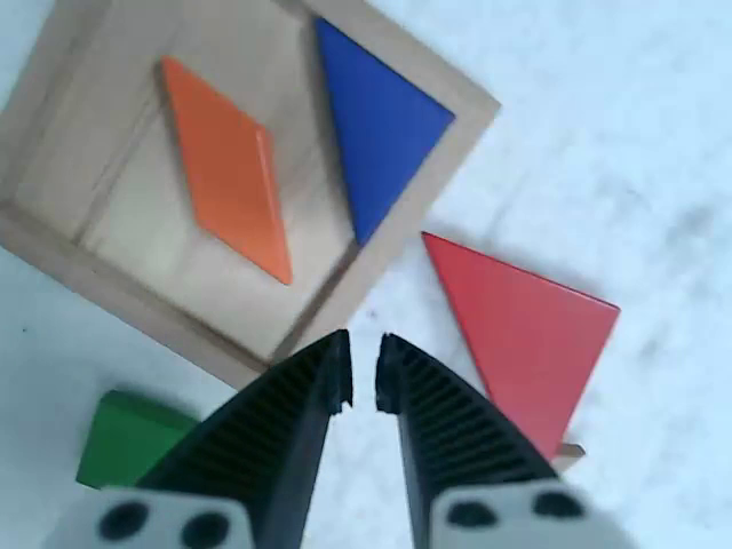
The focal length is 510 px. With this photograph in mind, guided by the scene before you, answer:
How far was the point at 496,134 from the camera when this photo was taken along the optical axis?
0.519ft

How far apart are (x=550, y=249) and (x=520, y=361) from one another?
3.8 centimetres

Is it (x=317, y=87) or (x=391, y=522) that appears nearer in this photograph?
(x=317, y=87)

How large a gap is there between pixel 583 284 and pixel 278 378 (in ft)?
0.36

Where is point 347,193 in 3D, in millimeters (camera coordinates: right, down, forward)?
(-9, -25, 160)

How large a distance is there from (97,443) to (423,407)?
128mm

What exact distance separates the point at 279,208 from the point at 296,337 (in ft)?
0.14

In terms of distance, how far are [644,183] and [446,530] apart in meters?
0.14

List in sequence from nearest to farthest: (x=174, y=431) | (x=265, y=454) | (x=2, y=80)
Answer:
(x=265, y=454), (x=2, y=80), (x=174, y=431)

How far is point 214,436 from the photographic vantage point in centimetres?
9.3

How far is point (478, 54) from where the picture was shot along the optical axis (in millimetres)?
152

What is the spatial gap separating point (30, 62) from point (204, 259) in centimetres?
7.3

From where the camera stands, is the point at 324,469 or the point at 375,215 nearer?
the point at 375,215

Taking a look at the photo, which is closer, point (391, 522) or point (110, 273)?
point (110, 273)

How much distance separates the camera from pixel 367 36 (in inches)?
5.61

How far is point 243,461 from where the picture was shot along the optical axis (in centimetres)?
8.8

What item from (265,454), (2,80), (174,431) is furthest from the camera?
(174,431)

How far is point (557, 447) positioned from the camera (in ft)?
0.59

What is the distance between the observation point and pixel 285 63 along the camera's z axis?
149 mm

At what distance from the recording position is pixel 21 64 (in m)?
0.15

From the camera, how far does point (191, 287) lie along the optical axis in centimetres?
16.5

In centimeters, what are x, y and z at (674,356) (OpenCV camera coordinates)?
(10.3, 2.8, 18.0)

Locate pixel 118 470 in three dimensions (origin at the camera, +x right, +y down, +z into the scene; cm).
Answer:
(-8.8, 6.7, 17.6)
